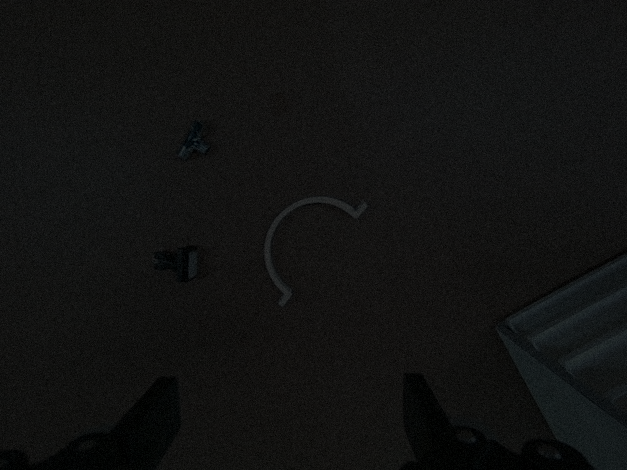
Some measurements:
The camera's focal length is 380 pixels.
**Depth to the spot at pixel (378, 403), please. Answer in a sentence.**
From the lens, the spot at pixel (378, 403) is about 0.618m away.

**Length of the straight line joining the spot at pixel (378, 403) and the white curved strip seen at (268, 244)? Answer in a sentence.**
From the spot at pixel (378, 403) to the white curved strip seen at (268, 244) it is 0.318m.

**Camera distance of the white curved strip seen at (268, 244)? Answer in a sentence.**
The camera sees the white curved strip seen at (268, 244) at a depth of 0.557m.

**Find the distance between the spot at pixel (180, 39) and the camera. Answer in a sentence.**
Seen from the camera, the spot at pixel (180, 39) lies at a depth of 0.531m.

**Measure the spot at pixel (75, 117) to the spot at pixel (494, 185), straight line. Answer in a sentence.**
The spot at pixel (494, 185) lies at a distance from the spot at pixel (75, 117) of about 0.624m.

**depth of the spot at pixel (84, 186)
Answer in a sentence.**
The picture puts the spot at pixel (84, 186) at a depth of 0.556m.

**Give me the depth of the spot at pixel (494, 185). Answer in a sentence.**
Looking through the camera, the spot at pixel (494, 185) is about 0.572m away.

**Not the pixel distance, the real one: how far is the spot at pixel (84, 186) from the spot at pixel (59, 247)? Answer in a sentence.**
In the real scene, the spot at pixel (84, 186) and the spot at pixel (59, 247) are separated by 0.102m, point to point.

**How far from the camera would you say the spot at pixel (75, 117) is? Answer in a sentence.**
The camera sees the spot at pixel (75, 117) at a depth of 0.542m.

